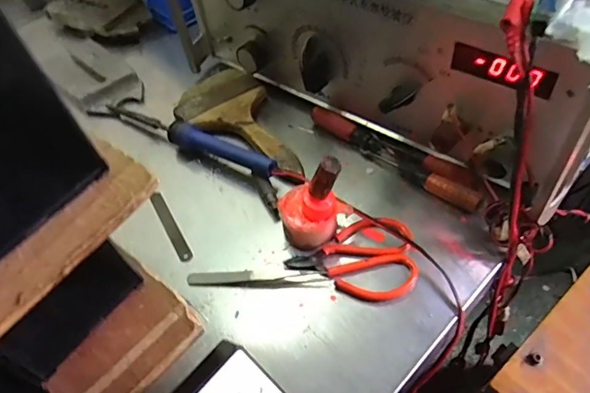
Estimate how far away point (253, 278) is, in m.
0.382
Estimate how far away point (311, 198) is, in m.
0.354
